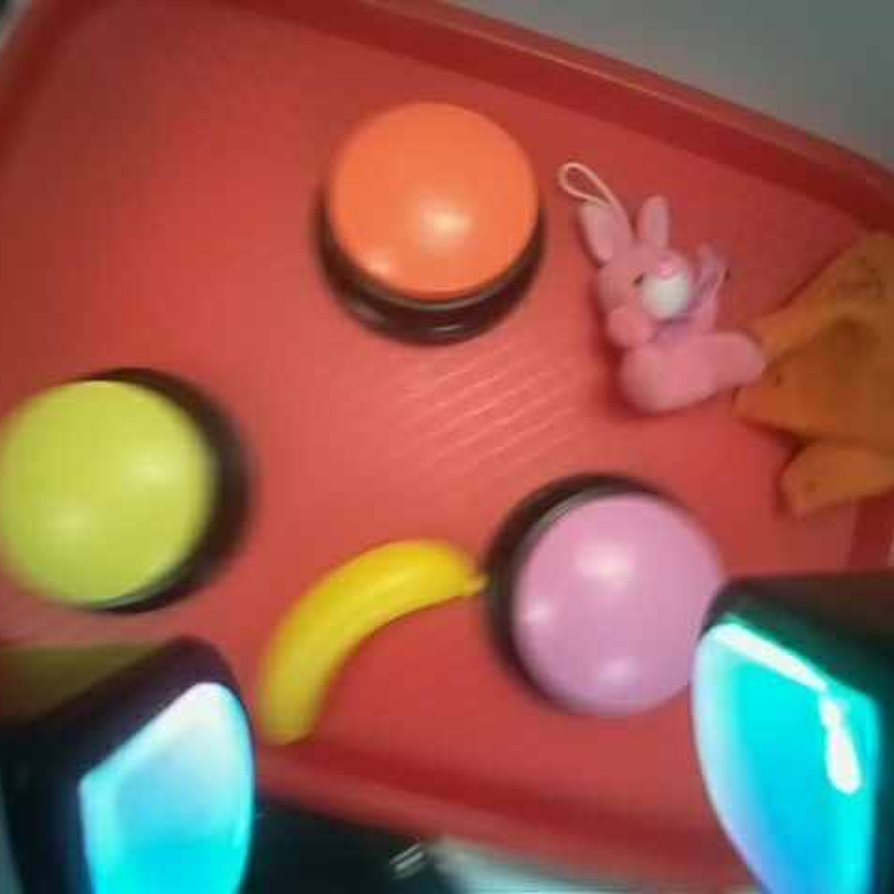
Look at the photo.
### To keep the part of the red tray at (x=118, y=218) in the shot while discarding one half, right or left, which half goes?
right

### Suppose the right side of the image were blacked out. Would the part of the red tray at (x=118, y=218) be hidden?
no

